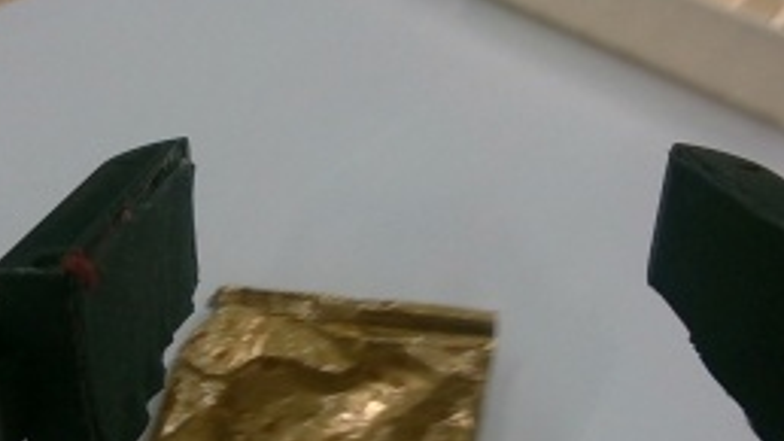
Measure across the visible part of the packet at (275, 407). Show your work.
True size ≈ 8.9 cm
Endpoints: (162, 407), (481, 407)
Apparent size = 481 - 162 = 319 px
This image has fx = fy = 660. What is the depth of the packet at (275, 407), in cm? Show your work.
Distance = focal length * true size / apparent size = 660 * 8.9 / 319 = 18.4 cm
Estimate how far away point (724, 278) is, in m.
0.08
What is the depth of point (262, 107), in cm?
30.5
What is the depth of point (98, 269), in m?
0.07
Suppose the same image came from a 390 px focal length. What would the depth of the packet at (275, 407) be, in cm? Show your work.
Distance = focal length * true size / apparent size = 390 * 8.9 / 319 = 10.9 cm
